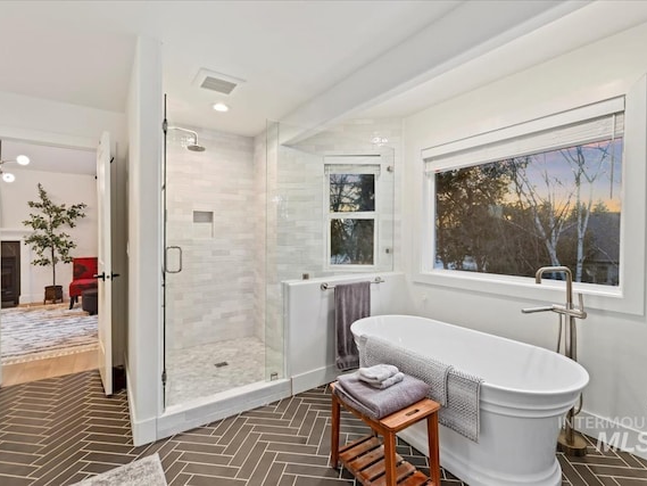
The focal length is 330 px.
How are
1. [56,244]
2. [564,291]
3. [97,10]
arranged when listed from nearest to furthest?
[97,10], [564,291], [56,244]

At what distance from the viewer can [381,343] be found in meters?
2.23

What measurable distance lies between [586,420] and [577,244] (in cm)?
119

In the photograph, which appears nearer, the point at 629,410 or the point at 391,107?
the point at 629,410

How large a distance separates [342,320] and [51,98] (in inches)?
131

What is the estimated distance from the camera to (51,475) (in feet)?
6.19

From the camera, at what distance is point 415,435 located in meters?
2.07

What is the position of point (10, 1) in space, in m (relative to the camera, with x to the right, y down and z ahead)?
(-1.68, -1.30, 1.82)

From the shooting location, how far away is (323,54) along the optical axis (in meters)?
2.27

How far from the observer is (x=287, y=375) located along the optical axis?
280cm

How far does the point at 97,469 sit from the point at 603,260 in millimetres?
3425

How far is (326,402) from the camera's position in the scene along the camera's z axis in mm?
2661

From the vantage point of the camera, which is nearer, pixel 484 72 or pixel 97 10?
pixel 97 10

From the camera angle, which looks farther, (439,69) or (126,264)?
(126,264)

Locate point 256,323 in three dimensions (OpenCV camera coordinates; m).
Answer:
(-0.85, 1.03, 4.21)

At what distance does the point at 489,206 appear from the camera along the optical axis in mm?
2920

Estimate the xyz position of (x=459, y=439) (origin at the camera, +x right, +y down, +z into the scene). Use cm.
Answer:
(78, 112, 183)

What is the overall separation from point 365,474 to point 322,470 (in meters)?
0.27

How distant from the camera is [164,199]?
233 cm

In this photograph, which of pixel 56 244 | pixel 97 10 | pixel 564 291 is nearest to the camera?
pixel 97 10

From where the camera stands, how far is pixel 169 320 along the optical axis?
2.54 m

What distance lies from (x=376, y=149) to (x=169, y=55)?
1973 mm

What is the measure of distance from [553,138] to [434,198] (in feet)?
3.89
